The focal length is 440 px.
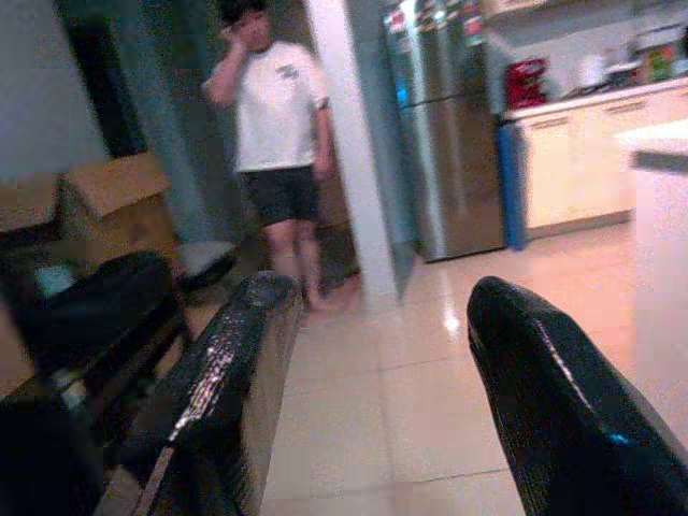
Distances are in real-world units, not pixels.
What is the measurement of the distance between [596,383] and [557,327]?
0.48 inches

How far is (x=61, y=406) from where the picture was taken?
85.2cm

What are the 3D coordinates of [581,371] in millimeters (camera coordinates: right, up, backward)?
(35, -17, -65)

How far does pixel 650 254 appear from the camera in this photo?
905 mm

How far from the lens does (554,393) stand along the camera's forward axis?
0.215 feet

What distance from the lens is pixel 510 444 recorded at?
8.0cm

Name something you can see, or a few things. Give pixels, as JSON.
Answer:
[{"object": "person", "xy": [273, 118]}, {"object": "white pillar", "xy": [350, 141]}, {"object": "fridge", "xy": [450, 118]}]

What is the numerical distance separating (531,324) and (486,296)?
0.059 ft

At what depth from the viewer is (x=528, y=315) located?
0.078m

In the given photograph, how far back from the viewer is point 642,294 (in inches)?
37.40

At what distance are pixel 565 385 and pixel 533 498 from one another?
0.073ft

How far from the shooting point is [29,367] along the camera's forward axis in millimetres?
919

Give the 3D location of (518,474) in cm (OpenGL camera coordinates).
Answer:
(3.0, -3.8, -7.7)

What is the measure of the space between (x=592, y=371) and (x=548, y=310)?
0.051 feet

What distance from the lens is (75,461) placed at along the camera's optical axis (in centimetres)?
87.5
